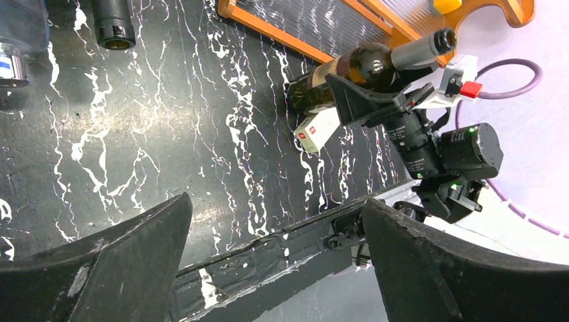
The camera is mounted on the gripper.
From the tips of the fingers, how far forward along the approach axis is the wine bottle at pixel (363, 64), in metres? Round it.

roughly 0.27 metres

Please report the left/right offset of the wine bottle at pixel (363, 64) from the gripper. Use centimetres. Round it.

12 centimetres to the right

